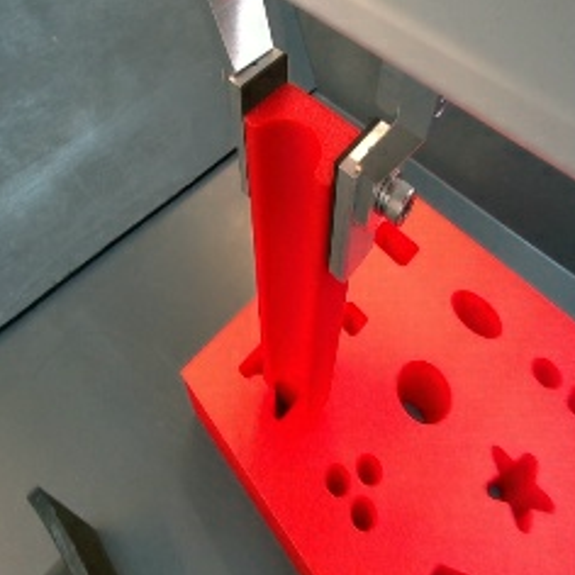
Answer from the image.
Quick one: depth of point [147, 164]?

0.390 m

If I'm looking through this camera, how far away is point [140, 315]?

0.337 m

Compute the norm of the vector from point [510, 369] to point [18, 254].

0.405 m

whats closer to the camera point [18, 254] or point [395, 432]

point [395, 432]

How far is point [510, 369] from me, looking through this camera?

0.259 m

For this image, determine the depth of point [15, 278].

0.333 m

